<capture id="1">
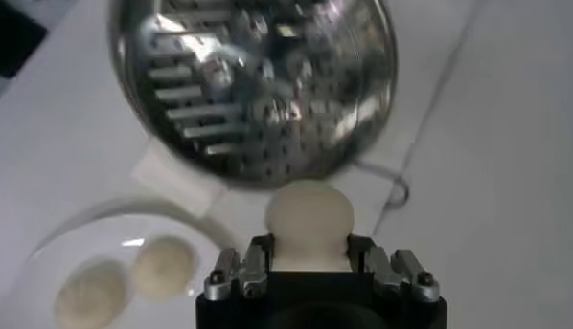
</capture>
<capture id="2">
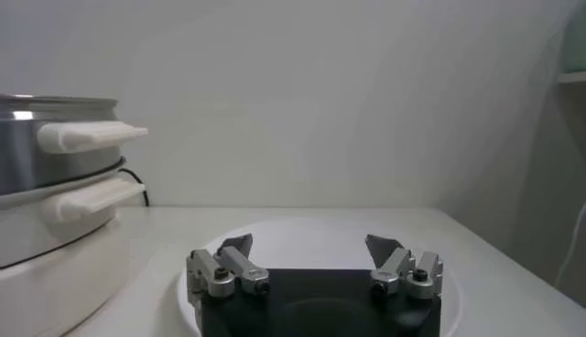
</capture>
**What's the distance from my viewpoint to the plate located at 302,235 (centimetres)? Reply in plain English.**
By my estimate, the plate located at 302,235 is 48.5 cm from the camera.

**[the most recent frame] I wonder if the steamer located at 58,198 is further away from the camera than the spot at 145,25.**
no

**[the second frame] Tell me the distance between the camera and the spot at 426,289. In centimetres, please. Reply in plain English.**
By my estimate, the spot at 426,289 is 14.1 cm from the camera.

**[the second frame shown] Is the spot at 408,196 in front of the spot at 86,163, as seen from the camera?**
no

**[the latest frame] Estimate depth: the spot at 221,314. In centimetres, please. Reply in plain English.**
The spot at 221,314 has a depth from the camera of 12.7 cm.

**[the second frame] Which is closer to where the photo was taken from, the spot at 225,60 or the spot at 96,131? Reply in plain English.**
When the spot at 225,60 and the spot at 96,131 are compared by distance to the camera, the closer is the spot at 96,131.

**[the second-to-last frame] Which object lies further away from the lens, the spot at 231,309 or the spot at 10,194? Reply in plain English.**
Looking at the spot at 231,309 and the spot at 10,194, the one further back is the spot at 10,194.

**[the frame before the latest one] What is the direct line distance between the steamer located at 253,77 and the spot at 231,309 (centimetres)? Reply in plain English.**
The segment joining the steamer located at 253,77 and the spot at 231,309 has a length of 30.7 cm.

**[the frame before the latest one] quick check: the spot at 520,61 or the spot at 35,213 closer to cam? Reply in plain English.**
Looking at the spot at 520,61 and the spot at 35,213, the camera sits closer to the spot at 35,213.

